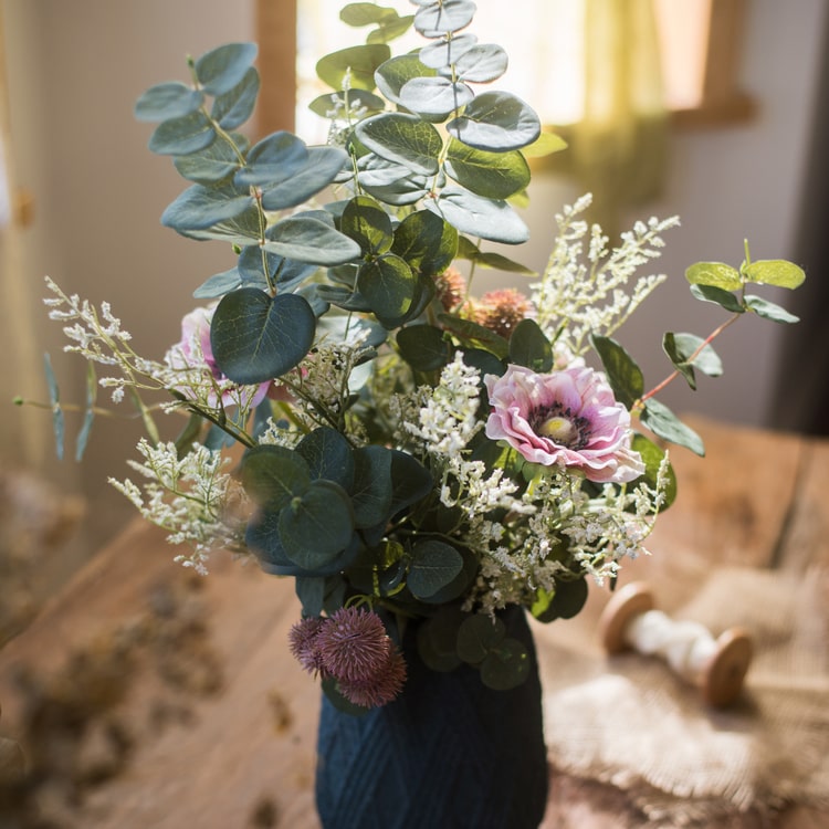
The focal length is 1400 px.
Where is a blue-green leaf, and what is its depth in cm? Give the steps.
Pixel: (54, 406)
Edge pixels: (46, 354), (62, 459)
Apparent size = √((62 - 46)² + (459 - 354)²) = 106 px
Physical size ≈ 5.9 cm
Distance = focal length × physical size / apparent size = 1400 × 5.9 / 106 = 77.9 cm
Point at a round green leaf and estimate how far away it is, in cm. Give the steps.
Pixel: (260, 334)
Edge pixels: (213, 350), (314, 316)
Apparent size = √((314 - 213)² + (350 - 316)²) = 107 px
Physical size ≈ 5.0 cm
Distance = focal length × physical size / apparent size = 1400 × 5.0 / 107 = 65.4 cm
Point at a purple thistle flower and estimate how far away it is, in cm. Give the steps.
Pixel: (354, 644)
Edge pixels: (348, 608), (359, 681)
Apparent size = √((359 - 348)² + (681 - 608)²) = 74 px
Physical size ≈ 3.6 cm
Distance = focal length × physical size / apparent size = 1400 × 3.6 / 74 = 68.1 cm
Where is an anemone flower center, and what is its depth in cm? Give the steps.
Pixel: (560, 426)
Edge pixels: (532, 413), (588, 438)
Apparent size = √((588 - 532)² + (438 - 413)²) = 61 px
Physical size ≈ 3.0 cm
Distance = focal length × physical size / apparent size = 1400 × 3.0 / 61 = 68.9 cm
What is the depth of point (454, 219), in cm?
69.1
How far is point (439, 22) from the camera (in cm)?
69.3
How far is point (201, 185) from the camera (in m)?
0.66
